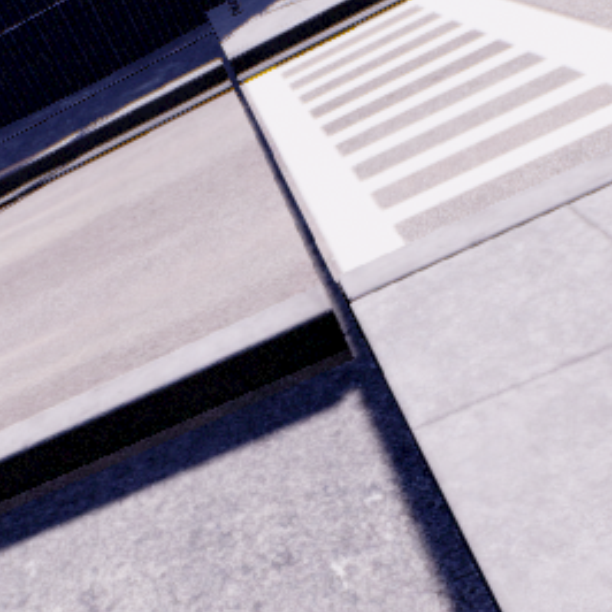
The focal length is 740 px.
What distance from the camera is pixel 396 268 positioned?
14.1ft

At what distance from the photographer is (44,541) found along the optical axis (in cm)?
420

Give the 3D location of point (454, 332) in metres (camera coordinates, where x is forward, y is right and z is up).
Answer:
(3.61, 0.70, -0.16)

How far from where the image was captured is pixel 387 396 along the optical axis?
4.16m

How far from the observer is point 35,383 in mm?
5629

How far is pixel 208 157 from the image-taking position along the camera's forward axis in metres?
8.70

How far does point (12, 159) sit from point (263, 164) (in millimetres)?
6918

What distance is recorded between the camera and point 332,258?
5404mm

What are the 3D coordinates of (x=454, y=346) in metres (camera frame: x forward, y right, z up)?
(3.51, 0.69, -0.22)

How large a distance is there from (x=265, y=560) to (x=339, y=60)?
7545 mm

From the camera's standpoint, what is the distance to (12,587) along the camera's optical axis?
12.9ft

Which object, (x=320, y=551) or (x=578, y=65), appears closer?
(x=320, y=551)

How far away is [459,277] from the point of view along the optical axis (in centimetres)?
402

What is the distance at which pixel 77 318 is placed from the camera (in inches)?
251

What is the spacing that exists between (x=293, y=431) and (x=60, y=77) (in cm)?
1334

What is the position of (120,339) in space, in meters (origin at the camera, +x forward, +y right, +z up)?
(5.68, -1.43, -0.30)

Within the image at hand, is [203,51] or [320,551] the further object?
[203,51]

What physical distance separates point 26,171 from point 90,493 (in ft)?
25.6

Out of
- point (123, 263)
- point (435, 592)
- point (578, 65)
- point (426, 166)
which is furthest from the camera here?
point (123, 263)

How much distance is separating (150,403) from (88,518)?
0.81 meters

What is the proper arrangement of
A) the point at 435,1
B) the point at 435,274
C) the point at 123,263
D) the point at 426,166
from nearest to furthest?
the point at 435,274 → the point at 426,166 → the point at 123,263 → the point at 435,1

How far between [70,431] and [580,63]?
16.4 feet

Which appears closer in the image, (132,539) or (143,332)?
(132,539)
